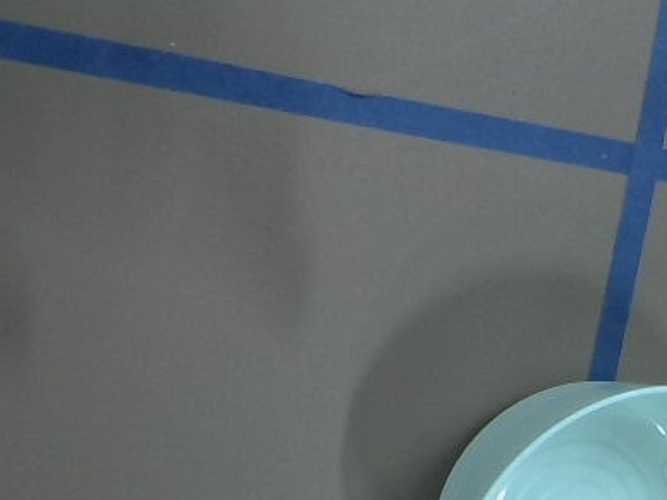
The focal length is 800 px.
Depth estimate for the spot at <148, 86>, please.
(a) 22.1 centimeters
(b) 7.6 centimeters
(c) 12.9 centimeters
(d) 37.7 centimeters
(a) 22.1 centimeters
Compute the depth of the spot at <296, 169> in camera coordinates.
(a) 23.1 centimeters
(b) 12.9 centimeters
(a) 23.1 centimeters
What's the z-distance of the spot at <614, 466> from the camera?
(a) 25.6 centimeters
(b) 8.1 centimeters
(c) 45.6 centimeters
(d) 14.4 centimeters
(a) 25.6 centimeters
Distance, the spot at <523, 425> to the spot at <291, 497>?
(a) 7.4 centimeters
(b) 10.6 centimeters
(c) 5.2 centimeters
(a) 7.4 centimeters
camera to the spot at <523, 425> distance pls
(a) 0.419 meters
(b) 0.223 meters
(b) 0.223 meters
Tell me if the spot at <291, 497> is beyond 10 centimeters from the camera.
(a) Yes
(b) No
(a) Yes
